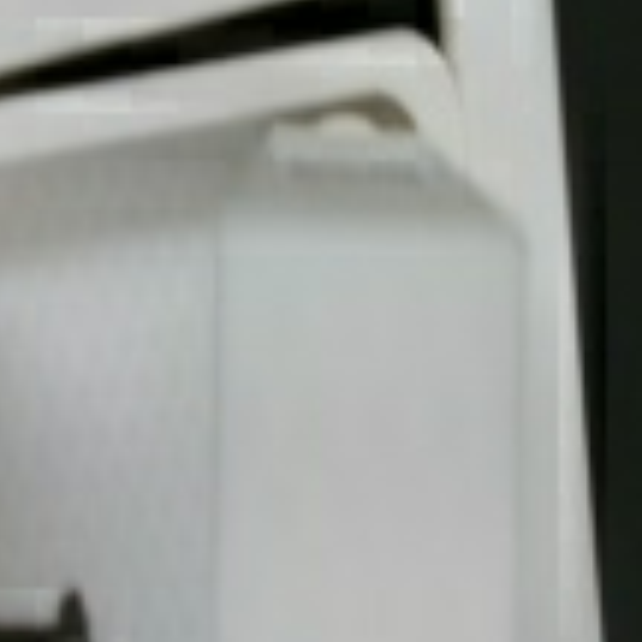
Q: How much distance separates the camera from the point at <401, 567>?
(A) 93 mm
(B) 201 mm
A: A
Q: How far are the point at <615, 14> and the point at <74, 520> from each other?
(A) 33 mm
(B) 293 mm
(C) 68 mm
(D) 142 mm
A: D
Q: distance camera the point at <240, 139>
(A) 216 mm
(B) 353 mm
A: A
